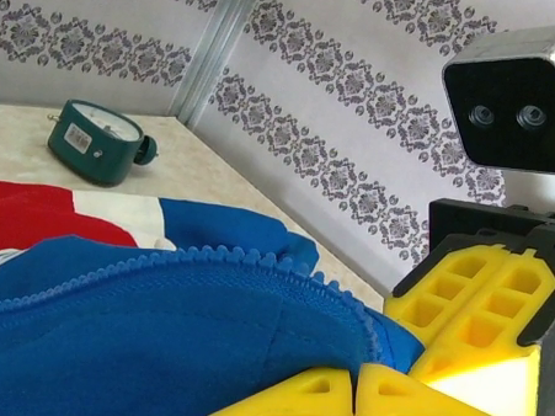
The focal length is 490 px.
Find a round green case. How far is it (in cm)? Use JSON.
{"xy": [97, 143], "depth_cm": 49.2}
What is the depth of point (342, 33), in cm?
70.9
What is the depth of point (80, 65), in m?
0.64
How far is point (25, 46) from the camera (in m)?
0.56
